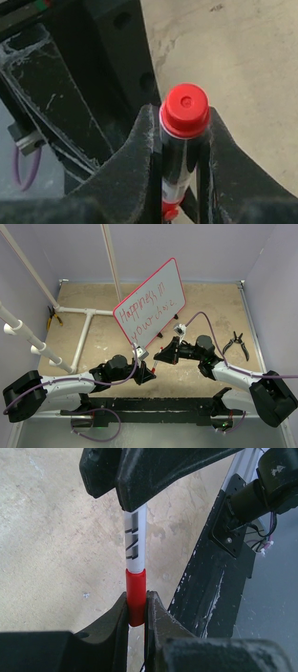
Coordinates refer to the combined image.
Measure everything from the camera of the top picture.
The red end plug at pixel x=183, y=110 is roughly 0.4 inches across.
